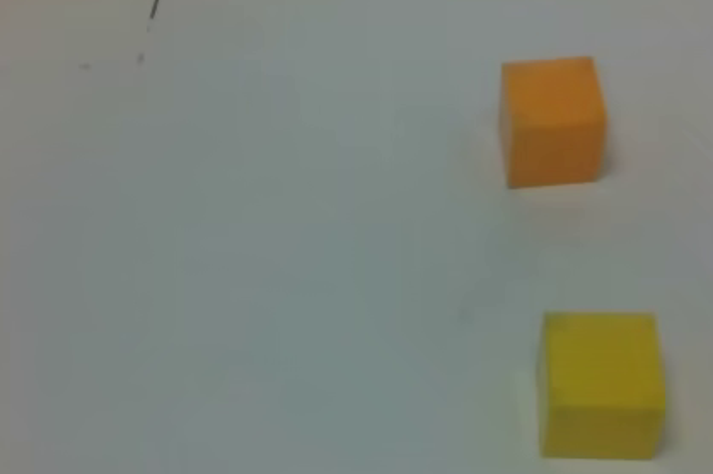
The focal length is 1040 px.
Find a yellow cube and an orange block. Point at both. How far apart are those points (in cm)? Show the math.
Yellow cube: at (601, 369), depth ≈ 34.7 cm
Orange block: at (551, 99), depth ≈ 42.8 cm
Gap across the image ≈ 10.6 cm
Depth gap = 42.8 - 34.7 = 8.1 cm
Total distance = √(gap across the image² + depth gap²) = √(10.6² + 8.1²) = 13.3 cm
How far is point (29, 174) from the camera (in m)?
0.46
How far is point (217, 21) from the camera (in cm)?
52.3
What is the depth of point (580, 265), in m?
0.42
